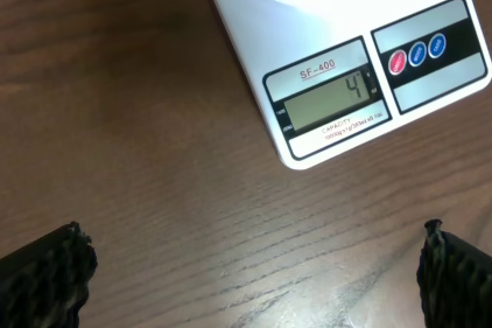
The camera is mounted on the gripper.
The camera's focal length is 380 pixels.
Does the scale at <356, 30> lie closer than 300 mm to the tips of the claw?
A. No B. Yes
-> B. Yes
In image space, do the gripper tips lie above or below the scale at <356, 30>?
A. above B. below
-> B. below
